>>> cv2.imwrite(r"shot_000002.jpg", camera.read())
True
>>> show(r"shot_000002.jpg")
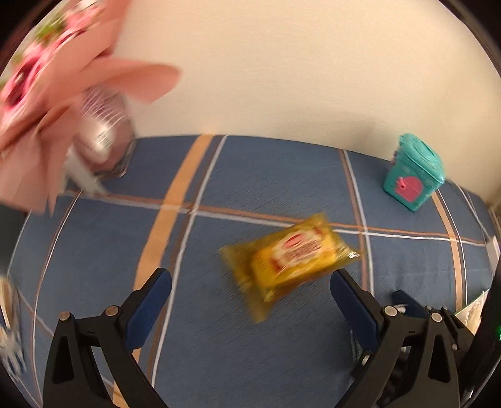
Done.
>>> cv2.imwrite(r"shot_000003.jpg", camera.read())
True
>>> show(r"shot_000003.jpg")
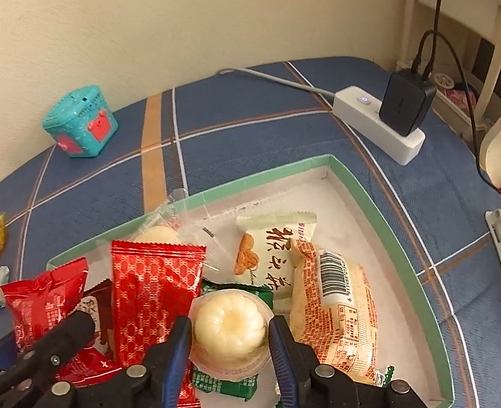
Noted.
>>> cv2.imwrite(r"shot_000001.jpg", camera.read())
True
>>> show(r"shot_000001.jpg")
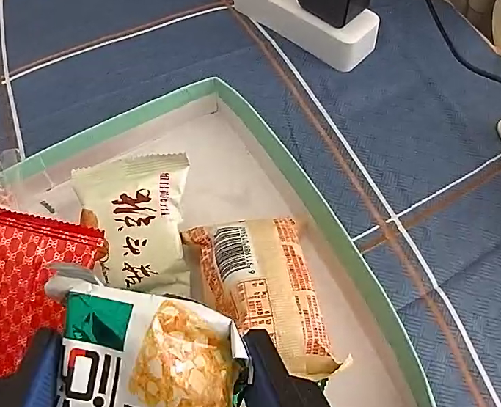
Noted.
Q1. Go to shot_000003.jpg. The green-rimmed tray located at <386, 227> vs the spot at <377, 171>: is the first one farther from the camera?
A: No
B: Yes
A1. A

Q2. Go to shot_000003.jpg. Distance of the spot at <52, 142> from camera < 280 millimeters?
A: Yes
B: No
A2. B

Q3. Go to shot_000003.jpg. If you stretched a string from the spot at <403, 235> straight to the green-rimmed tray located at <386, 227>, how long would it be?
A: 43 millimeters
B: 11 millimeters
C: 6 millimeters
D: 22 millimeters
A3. A

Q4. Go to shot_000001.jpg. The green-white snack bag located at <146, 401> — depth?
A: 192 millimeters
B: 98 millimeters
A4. B

